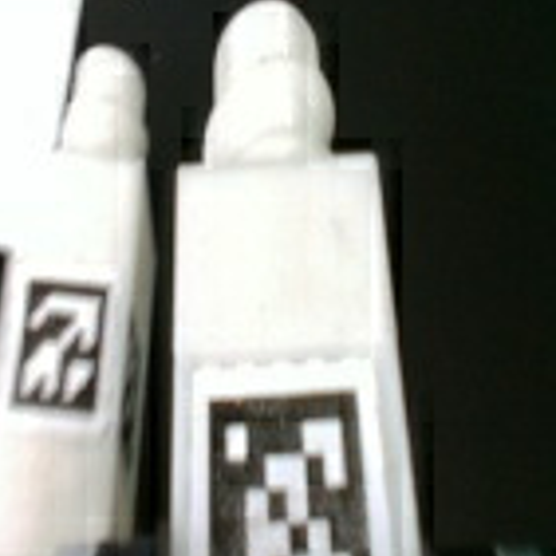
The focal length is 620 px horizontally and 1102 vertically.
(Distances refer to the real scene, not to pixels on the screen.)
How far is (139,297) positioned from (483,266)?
4.07 inches

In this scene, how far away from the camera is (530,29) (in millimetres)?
221

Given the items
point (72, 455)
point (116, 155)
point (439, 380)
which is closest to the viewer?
point (72, 455)

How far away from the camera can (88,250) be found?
0.151 m

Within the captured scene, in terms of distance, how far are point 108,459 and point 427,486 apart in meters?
0.086

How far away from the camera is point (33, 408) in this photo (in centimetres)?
14.0

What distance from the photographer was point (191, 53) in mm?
207

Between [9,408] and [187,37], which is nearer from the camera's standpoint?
[9,408]

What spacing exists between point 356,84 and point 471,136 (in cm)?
3.8

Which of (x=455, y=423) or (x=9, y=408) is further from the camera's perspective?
(x=455, y=423)

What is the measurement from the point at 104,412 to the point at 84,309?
0.051 ft

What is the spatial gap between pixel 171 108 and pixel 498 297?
0.107 metres

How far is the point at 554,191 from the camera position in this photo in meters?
0.202

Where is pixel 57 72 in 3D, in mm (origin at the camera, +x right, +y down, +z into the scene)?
(-72, -38, 200)

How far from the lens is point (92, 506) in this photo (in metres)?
0.135

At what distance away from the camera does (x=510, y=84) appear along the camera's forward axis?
21.3cm

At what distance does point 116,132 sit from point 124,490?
0.055 m

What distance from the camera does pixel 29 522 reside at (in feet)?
0.435

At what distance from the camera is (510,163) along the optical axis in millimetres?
204

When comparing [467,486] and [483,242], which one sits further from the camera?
[483,242]

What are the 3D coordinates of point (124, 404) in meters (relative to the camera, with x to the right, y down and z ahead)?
(-0.037, 0.017, 0.147)

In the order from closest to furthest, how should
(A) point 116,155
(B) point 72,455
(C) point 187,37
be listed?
(B) point 72,455
(A) point 116,155
(C) point 187,37

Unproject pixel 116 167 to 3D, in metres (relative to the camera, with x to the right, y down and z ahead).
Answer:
(-0.041, -0.016, 0.157)
